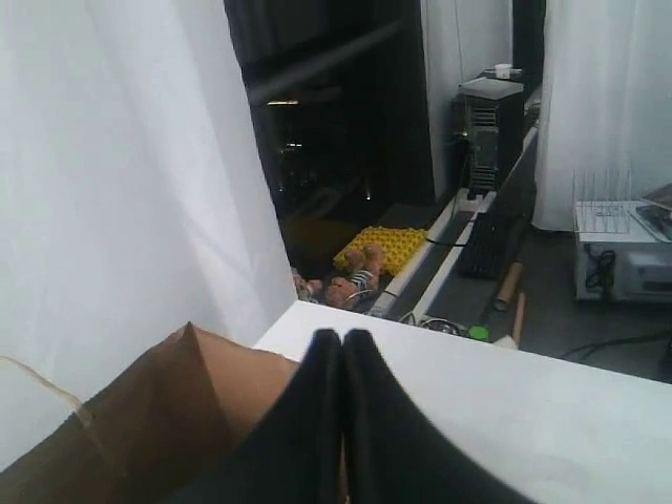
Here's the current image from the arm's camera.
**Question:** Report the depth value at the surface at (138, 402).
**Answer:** 25.7 cm.

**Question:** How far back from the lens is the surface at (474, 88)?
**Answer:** 219.5 cm.

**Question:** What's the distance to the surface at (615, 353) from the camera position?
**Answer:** 141.8 cm.

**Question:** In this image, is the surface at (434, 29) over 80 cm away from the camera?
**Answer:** Yes.

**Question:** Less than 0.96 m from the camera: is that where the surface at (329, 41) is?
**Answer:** No.

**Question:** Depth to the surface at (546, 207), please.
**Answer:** 194.4 cm.

